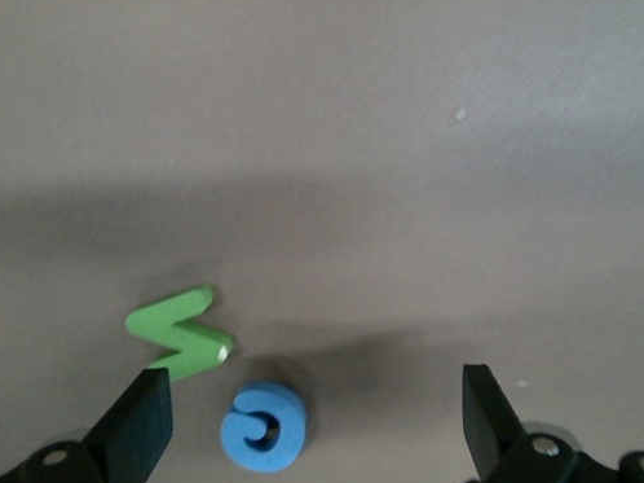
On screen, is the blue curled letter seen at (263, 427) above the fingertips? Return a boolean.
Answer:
False.
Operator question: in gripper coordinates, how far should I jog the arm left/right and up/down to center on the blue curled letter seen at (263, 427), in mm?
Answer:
Left 21 mm, then down 30 mm.
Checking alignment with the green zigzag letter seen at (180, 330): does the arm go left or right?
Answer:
Left.
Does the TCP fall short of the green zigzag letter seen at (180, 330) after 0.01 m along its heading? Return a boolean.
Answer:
True
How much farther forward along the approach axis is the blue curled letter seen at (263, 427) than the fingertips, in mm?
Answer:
18 mm.
